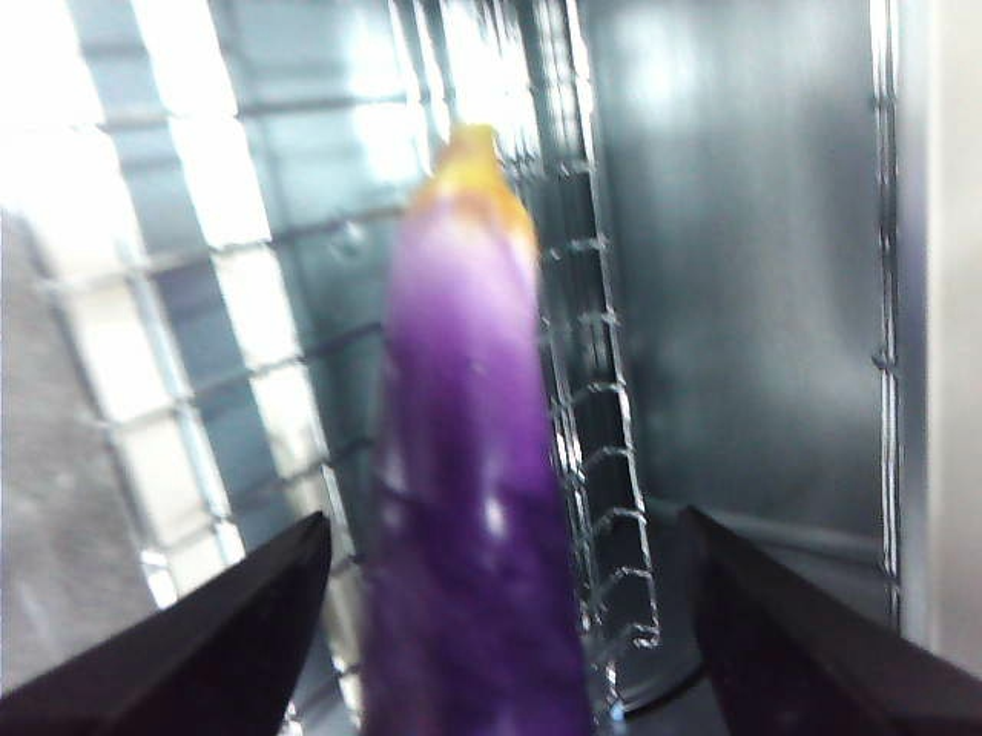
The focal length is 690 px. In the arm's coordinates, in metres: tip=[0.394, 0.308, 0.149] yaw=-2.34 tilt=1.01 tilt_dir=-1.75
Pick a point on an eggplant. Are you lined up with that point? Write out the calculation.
Eggplant: pixel (471, 650)
Spot straight below the gripper: (473, 528)
Gap right in the image ~ 0.002 m
Gap up in the image ~ -0.022 m
Image right, in the arm's axes = (cos(yaw), sin(yaw)) = (cos(-2.34), sin(-2.34)) = (-0.696, -0.718)
Image up, in the arm's axes = (-sin(yaw), cos(yaw)) = (0.718, -0.696)
Move = gap right * image right + gap up * image up = 0.002 * (-0.696, -0.718) + (-0.022) * (0.718, -0.696) = (-0.017, 0.014) m
New position = tip + move = (0.394, 0.308) + (-0.017, 0.014) = (0.377, 0.322) m
Distance to move = sqrt((-0.017)**2 + 0.014**2) = 0.022 m
Lined up (within 0.02 m)? 0.022 >= 0.02, so no
